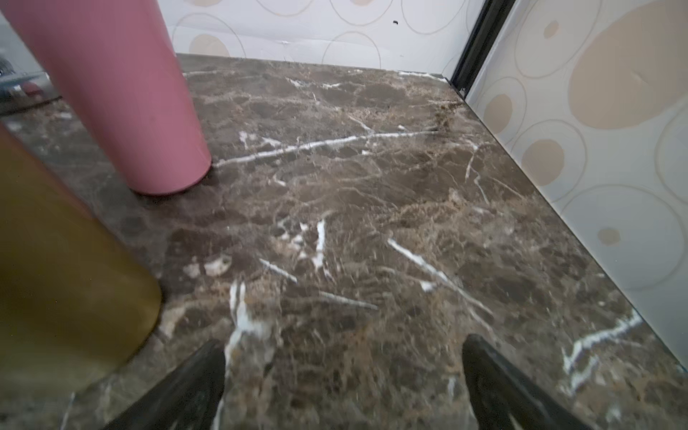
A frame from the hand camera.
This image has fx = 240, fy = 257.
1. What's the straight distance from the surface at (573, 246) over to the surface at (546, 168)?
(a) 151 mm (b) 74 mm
a
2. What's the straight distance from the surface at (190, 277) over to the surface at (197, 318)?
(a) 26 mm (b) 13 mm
a
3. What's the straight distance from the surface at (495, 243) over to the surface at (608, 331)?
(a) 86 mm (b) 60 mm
a
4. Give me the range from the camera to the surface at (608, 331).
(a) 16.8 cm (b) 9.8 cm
a
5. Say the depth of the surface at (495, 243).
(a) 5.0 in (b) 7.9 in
b
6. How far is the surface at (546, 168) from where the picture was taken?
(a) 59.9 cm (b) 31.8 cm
b
